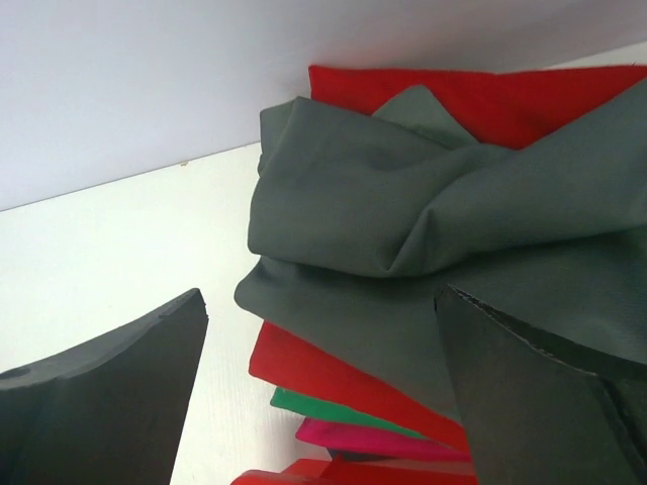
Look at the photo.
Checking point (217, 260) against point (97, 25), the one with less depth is point (97, 25).
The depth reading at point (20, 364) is 500 millimeters.
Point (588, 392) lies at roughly 63 millimeters from the camera.
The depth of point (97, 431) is 77 millimeters.
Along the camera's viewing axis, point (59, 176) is 434 millimeters out.
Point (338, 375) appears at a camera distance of 230 millimeters.
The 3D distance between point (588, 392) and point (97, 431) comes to 90 millimeters.
